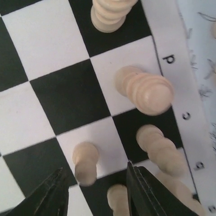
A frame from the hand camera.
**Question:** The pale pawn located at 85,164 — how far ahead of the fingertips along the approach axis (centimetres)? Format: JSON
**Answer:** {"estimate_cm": 1.0}

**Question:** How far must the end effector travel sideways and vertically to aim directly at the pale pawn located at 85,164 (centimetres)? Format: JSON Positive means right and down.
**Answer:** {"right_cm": -0.9, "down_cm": 0.0}

